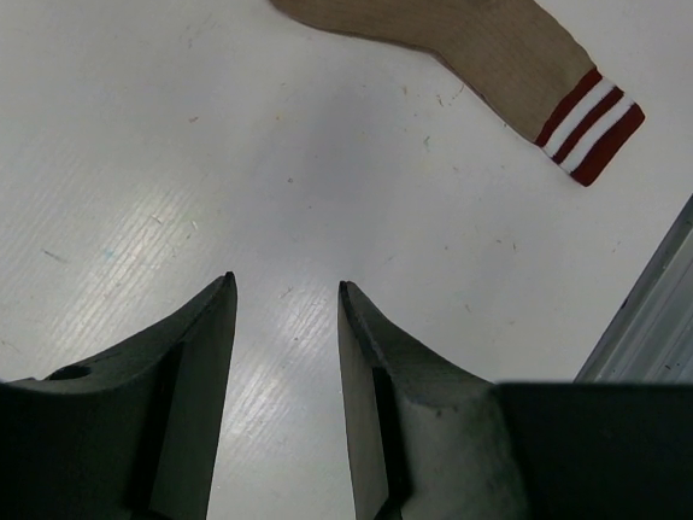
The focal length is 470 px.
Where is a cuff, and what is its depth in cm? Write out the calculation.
Pixel: (594, 118)
Endpoints: (558, 164), (619, 90)
Apparent span = √((619 − 558)² + (164 − 90)²) = 96 px
True span ≈ 7.0 cm
Distance = focal length × true span / apparent span = 470 × 7.0 / 96 = 34.3 cm
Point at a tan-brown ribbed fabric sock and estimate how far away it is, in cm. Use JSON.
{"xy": [450, 0], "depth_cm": 32.6}
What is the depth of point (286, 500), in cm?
34.4
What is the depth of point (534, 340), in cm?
36.9
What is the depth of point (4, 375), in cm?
30.3
